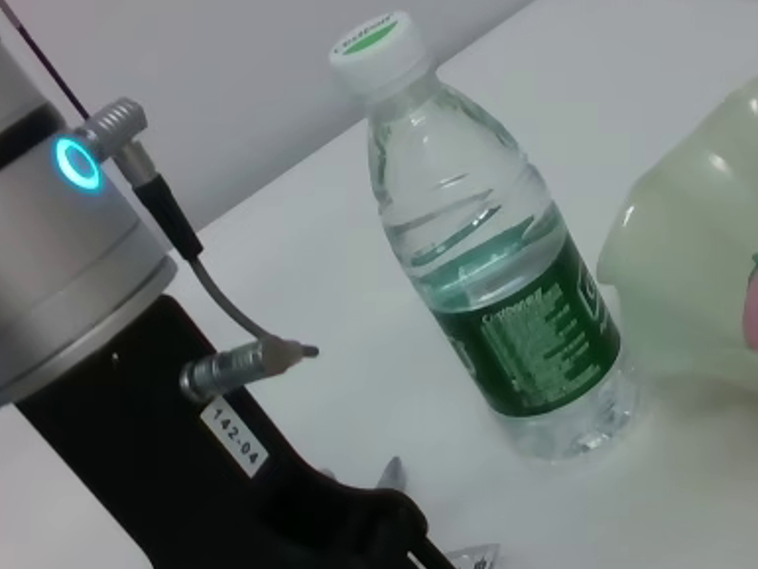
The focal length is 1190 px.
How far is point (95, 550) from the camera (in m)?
0.569
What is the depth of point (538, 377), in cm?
43.4
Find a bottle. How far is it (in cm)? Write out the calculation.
Location: (487, 254)
Edges: (366, 22), (590, 447)
Size in pixels = sqrt((590 - 366)^2 + (447 - 22)^2) = 480 px
True size ≈ 17.9 cm
Distance from the camera = focal length * true size / size in pixels = 1190 * 17.9 / 480 = 44.4 cm
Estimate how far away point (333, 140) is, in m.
0.848
